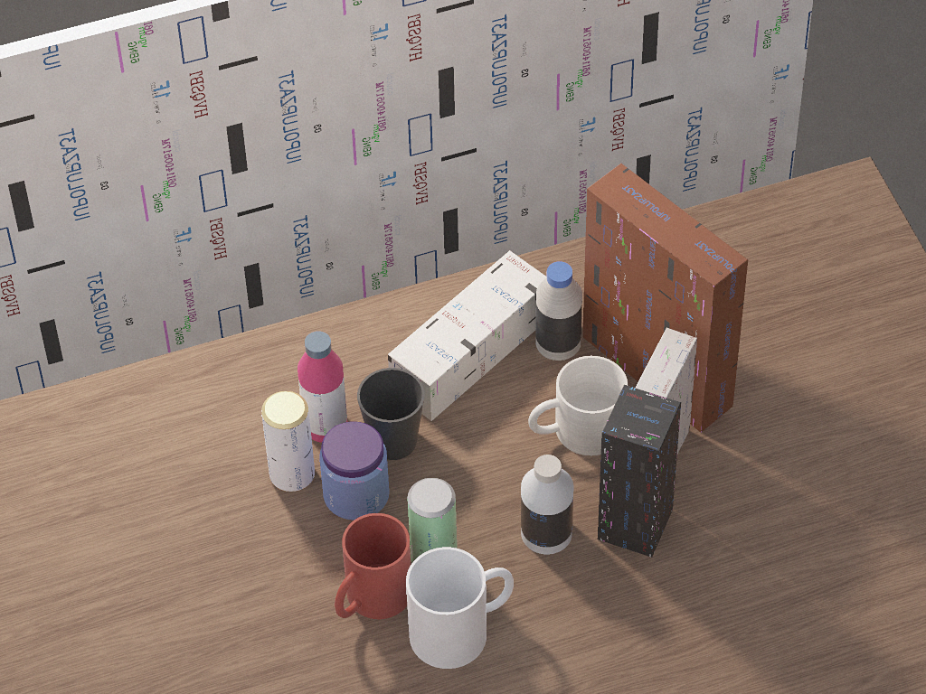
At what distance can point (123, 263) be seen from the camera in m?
3.568

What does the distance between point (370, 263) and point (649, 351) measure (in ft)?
1.941

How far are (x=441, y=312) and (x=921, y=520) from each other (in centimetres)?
61.1

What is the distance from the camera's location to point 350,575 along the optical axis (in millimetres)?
3073

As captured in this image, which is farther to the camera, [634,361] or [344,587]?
[634,361]

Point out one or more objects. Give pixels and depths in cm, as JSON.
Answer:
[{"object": "mug", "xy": [582, 403], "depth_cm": 331.5}]

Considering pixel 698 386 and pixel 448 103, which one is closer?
pixel 698 386

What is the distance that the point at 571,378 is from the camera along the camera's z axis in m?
3.274

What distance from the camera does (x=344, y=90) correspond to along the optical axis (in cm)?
345.7

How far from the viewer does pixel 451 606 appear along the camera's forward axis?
3.147 m

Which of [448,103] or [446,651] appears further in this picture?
[448,103]

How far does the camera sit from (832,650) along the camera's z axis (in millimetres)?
3110

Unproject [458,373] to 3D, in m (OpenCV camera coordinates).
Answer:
(-0.005, 0.031, 3.291)

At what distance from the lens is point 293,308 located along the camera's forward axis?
12.328 ft

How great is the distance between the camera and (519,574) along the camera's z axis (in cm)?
317.7

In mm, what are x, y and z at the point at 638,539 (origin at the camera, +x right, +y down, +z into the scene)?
(199, 219, 3169)

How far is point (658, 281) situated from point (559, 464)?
0.240 m

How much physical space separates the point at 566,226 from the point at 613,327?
53.7 cm
